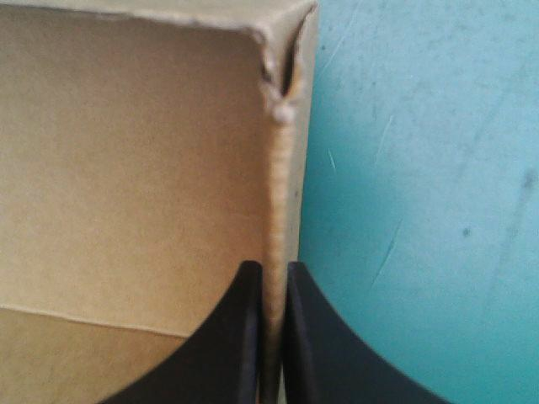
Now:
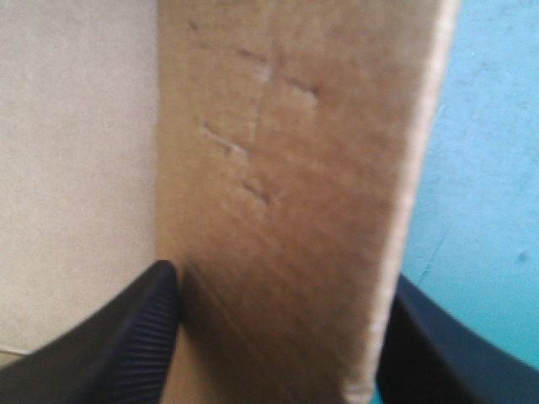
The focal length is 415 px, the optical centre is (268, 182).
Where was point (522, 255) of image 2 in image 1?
[466, 230]
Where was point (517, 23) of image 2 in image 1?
[442, 55]
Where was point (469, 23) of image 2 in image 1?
[406, 56]
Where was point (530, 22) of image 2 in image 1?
[452, 53]
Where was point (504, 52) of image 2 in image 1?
[434, 76]
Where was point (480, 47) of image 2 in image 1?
[416, 73]
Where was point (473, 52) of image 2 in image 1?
[411, 77]
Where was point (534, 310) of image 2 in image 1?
[480, 276]
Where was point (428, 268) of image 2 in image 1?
[391, 243]
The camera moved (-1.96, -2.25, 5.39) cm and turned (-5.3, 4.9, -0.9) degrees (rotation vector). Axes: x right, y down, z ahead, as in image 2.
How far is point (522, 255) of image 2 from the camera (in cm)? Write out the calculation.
In image 1: (466, 230)
Lens distortion: small
With the camera's turn undone = (466, 230) rotated by (5.3, -4.9, 0.9) degrees = (422, 193)
Parallax in x = 422 - 522 = -100 px
Pixels from centre = 422 - 268 = 154 px
Depth = (focal length * move right - pixels from centre * move ahead) / parallax = (415 * (-1.96) - 154 * 5.39) / (-100) = (-813.4 - 830.06) / (-100) = -1643.46 / (-100) = 16.4 cm
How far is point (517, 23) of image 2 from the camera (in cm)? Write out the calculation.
In image 1: (442, 55)
Lens distortion: small
With the camera's turn undone = (442, 55) rotated by (5.3, -4.9, 0.9) degrees = (409, 19)
Parallax in x = 409 - 517 = -108 px
Pixels from centre = 409 - 268 = 141 px
Depth = (focal length * move right - pixels from centre * move ahead) / parallax = (415 * (-1.96) - 141 * 5.39) / (-108) = (-813.4 - 759.99) / (-108) = -1573.39 / (-108) = 14.6 cm
